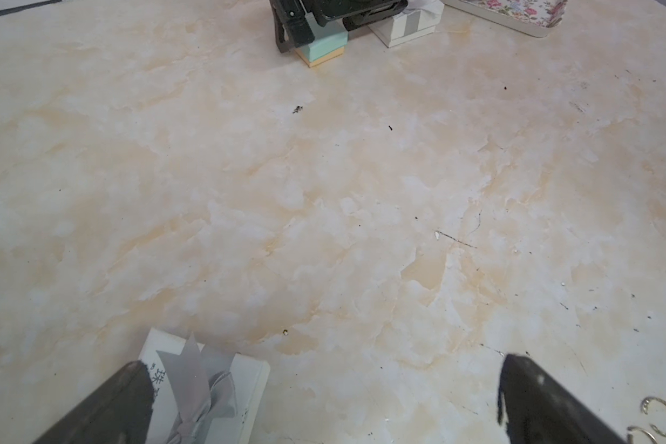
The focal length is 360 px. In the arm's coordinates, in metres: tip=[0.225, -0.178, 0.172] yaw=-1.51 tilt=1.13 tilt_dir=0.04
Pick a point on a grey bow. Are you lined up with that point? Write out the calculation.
Grey bow: pixel (192, 423)
Where the gripper would land if lowered straight down: (311, 436)
Offset right in the picture ≈ -0.063 m
Offset up in the picture ≈ 0.002 m
Picture right, in the arm's axes = (cos(yaw), sin(yaw)) = (cos(-1.51), sin(-1.51)) = (0.061, -0.998)
Picture up, in the arm's axes = (-sin(yaw), cos(yaw)) = (0.998, 0.061)
Move = offset right × picture right + offset up × picture up = -0.063 × (0.061, -0.998) + 0.002 × (0.998, 0.061) = (-0.002, 0.063) m
Target = tip + move = (0.225, -0.178) + (-0.002, 0.063) = (0.223, -0.115) m
Distance to move = √((-0.002)² + 0.063²) = 0.063 m
Lined up (within 0.02 m)? 0.063 ≥ 0.02, so no
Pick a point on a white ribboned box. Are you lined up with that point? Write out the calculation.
White ribboned box: pixel (408, 19)
Where the gripper would land if lowered straight down: (311, 436)
Offset right in the picture ≈ 0.108 m
Offset up in the picture ≈ 0.374 m
Picture right, in the arm's axes = (cos(yaw), sin(yaw)) = (cos(-1.51), sin(-1.51)) = (0.061, -0.998)
Picture up, in the arm's axes = (-sin(yaw), cos(yaw)) = (0.998, 0.061)
Move = offset right × picture right + offset up × picture up = 0.108 × (0.061, -0.998) + 0.374 × (0.998, 0.061) = (0.380, -0.085) m
Target = tip + move = (0.225, -0.178) + (0.380, -0.085) = (0.605, -0.263) m
Distance to move = √(0.380² + (-0.085)²) = 0.389 m
Lined up (within 0.02 m)? 0.389 ≥ 0.02, so no
